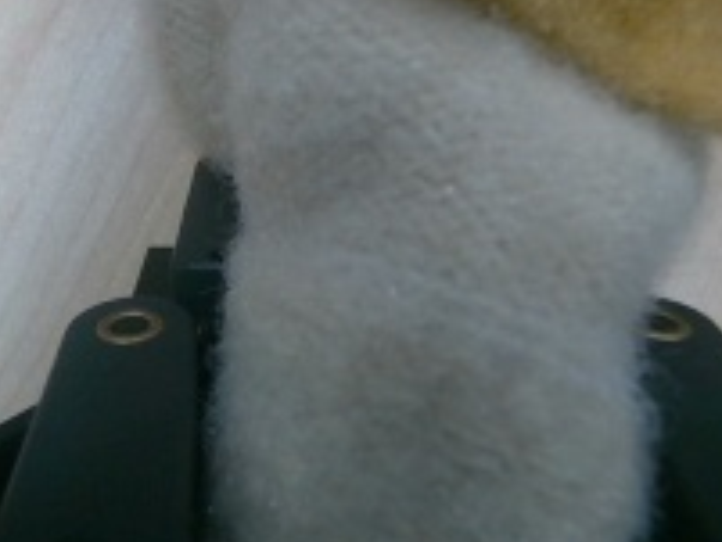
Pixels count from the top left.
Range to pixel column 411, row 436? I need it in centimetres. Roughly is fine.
About 6 centimetres from the camera.

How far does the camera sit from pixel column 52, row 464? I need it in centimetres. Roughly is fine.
It's about 6 centimetres away.

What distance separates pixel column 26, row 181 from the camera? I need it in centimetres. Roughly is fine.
Somewhere near 15 centimetres.

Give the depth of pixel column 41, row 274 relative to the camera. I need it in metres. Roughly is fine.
Roughly 0.14 metres from the viewpoint.

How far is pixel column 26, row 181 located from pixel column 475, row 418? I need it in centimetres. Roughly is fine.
Around 12 centimetres.

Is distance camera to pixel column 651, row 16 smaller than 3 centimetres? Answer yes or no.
no

